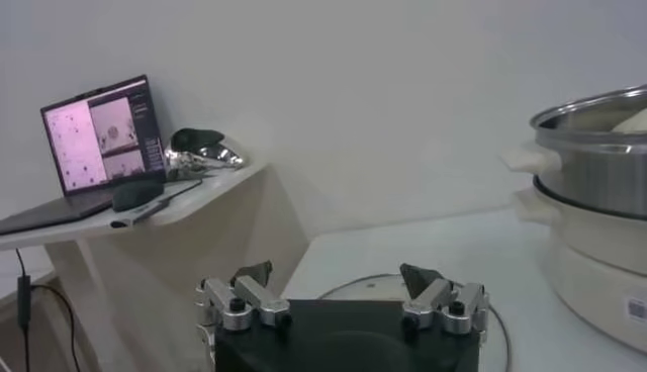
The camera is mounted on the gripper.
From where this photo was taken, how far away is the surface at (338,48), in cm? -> 69.1
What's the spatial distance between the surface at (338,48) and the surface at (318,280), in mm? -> 468
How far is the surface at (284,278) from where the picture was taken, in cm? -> 88.2
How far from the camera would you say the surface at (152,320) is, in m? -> 1.047
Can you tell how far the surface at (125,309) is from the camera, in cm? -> 106.0
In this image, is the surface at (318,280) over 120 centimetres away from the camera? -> No
